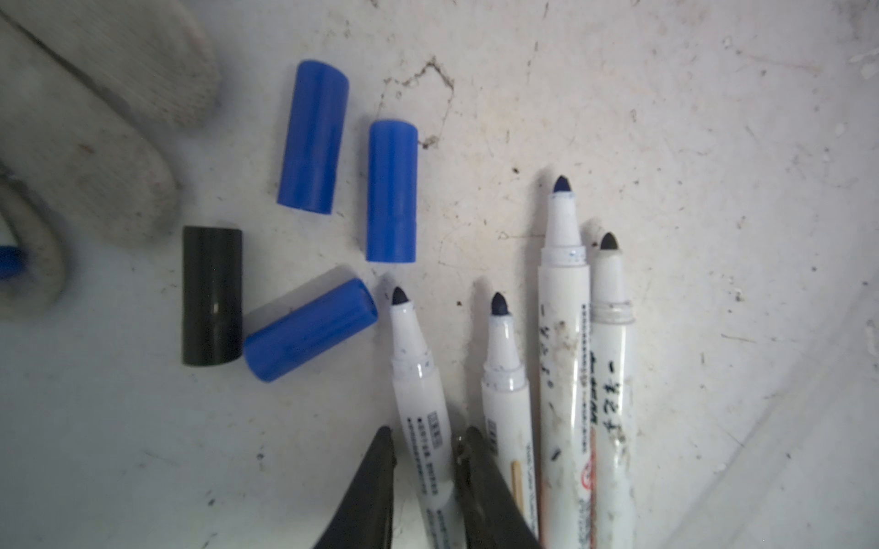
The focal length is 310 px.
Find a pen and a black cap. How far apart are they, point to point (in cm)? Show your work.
Pen: pixel (505, 387), depth: about 8.6 cm
Black cap: pixel (212, 246), depth: about 8.0 cm
Offset in the image plane: about 8.6 cm
Depth offset = 8.6 - 8.0 = 0.6 cm
Total distance = sqrt(offset in the image plane^2 + depth offset^2) = sqrt(8.6^2 + 0.6^2) = 8.6 cm
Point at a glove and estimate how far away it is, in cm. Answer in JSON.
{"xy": [129, 48], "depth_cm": 7.9}
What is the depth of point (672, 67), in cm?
9.2
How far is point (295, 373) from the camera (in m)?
0.094
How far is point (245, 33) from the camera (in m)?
0.084
